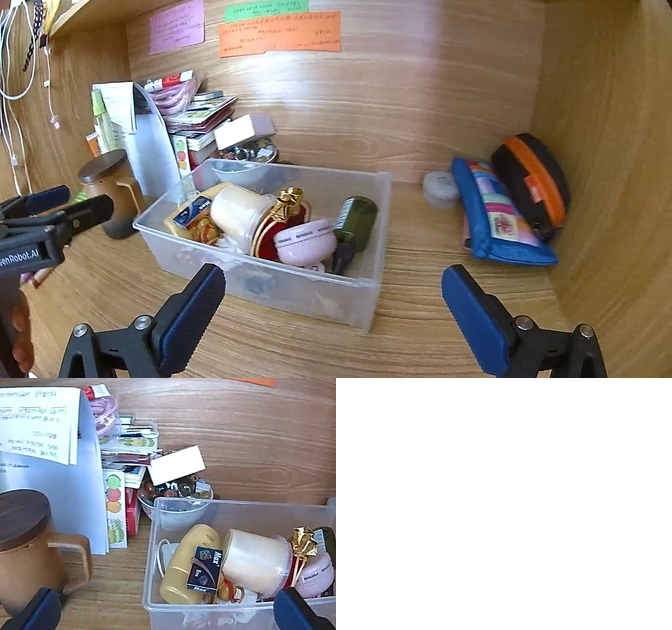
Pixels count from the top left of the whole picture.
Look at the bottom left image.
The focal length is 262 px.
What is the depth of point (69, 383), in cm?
33.2
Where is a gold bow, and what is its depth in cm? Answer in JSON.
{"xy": [303, 541], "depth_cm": 24.0}
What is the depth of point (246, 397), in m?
0.349
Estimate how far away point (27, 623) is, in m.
0.077
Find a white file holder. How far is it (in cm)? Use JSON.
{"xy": [66, 479], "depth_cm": 28.2}
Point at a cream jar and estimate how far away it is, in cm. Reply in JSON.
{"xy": [254, 561], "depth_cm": 23.7}
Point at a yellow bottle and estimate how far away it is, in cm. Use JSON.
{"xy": [182, 571], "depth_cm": 23.6}
